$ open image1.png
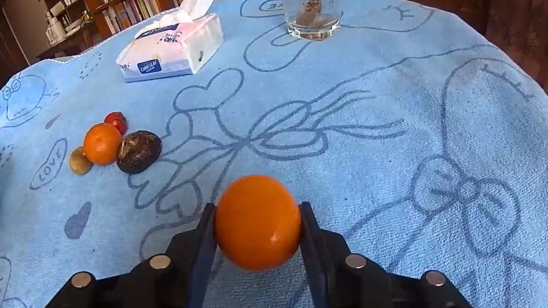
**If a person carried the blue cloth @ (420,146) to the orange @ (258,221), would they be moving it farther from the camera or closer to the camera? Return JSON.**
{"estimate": "closer"}

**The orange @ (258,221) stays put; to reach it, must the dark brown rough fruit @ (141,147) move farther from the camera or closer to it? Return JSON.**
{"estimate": "closer"}

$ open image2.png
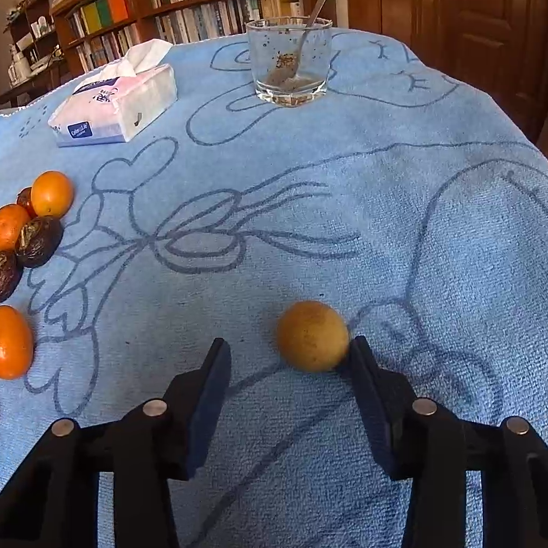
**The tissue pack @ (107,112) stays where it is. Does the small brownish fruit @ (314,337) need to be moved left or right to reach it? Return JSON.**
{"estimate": "left"}

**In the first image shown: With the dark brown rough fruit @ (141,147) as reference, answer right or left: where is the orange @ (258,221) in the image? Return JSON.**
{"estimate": "right"}

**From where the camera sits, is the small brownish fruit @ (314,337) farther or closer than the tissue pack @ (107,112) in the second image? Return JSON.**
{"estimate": "closer"}

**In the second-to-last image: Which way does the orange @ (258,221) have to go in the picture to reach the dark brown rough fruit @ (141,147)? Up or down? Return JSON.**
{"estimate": "up"}

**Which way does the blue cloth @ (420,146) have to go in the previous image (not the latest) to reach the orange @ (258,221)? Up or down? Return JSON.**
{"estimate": "down"}

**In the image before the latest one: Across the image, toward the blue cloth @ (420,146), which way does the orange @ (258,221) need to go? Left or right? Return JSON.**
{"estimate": "right"}

